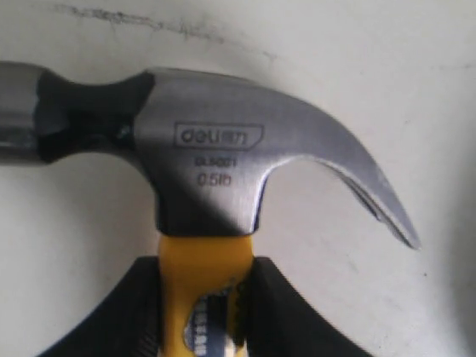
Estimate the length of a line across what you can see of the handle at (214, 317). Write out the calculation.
Actual size ≈ 2.0 cm
Opposite edges: (163, 317), (243, 317)
Size in the image = 243 - 163 = 80 px
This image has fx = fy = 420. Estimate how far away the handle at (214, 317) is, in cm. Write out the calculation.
Depth = focal length * actual size / size in the image = 420 * 2.0 / 80 = 10.5 cm
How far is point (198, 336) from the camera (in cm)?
10.5
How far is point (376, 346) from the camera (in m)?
0.15
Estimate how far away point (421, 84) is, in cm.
12.5
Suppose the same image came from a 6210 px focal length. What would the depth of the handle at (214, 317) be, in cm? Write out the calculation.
Depth = focal length * actual size / size in the image = 6210 * 2.0 / 80 = 155.2 cm
